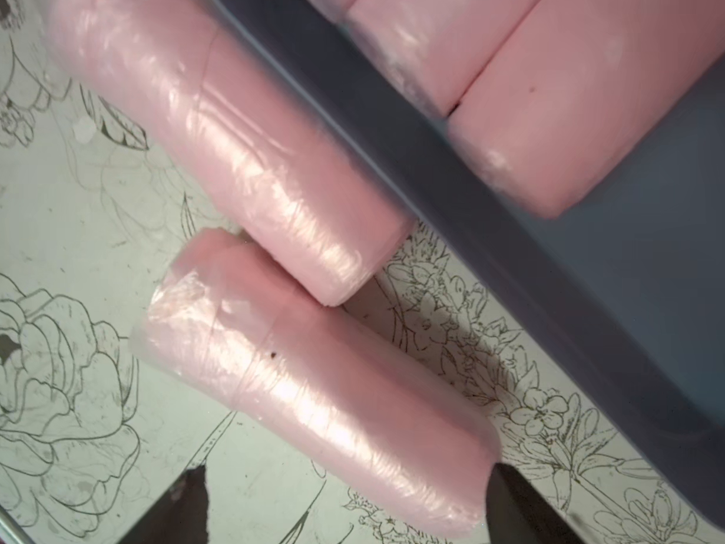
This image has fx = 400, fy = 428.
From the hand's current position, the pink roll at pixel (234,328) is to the left.
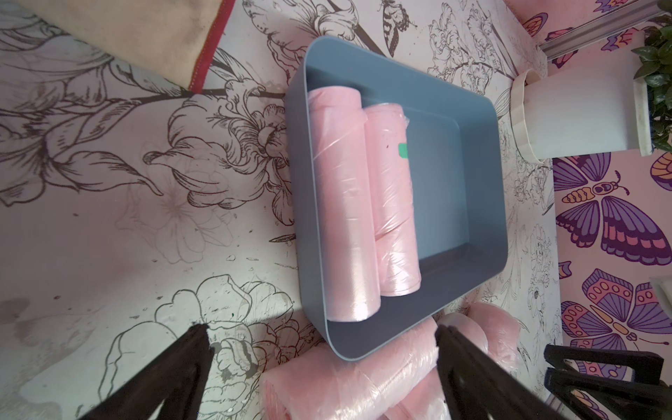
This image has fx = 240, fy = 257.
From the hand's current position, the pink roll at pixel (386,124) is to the right.
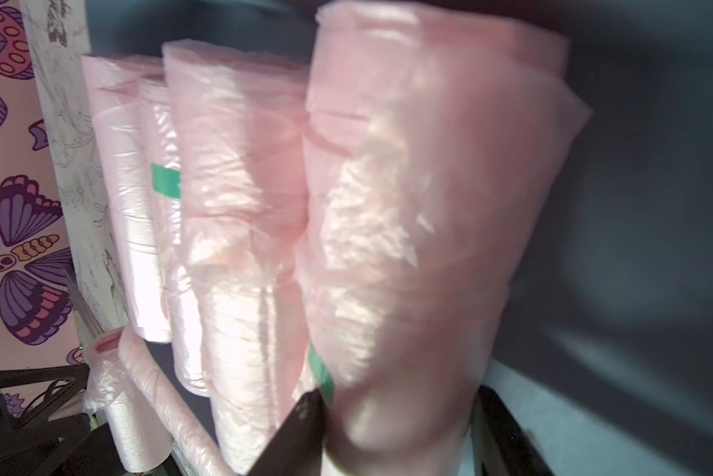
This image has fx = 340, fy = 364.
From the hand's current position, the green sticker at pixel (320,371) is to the left.
